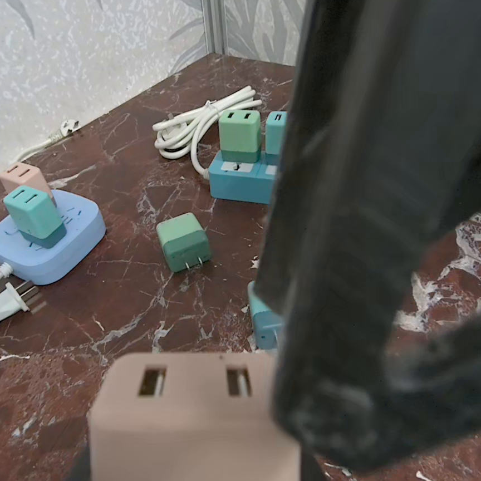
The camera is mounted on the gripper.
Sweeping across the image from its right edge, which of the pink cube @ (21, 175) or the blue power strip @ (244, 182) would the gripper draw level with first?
the blue power strip
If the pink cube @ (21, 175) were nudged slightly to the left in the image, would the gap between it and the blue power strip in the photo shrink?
no
